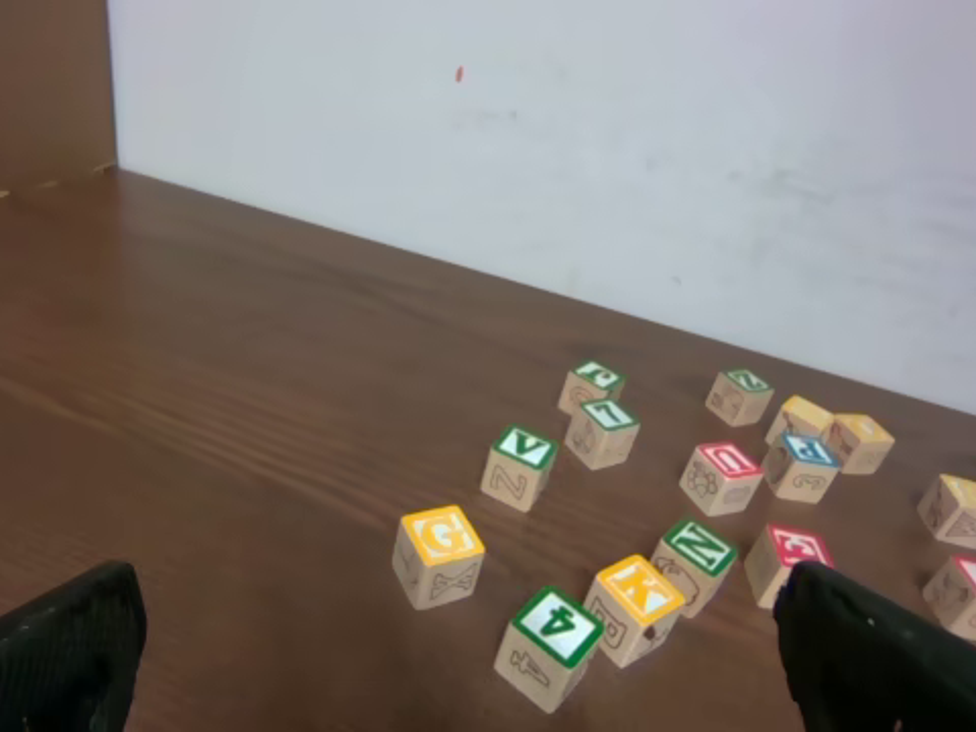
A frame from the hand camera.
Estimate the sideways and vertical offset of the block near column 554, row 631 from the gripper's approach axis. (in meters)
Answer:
It's 0.039 meters right and 0.137 meters down.
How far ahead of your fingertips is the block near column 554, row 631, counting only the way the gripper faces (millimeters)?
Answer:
That'd be 118 millimeters.
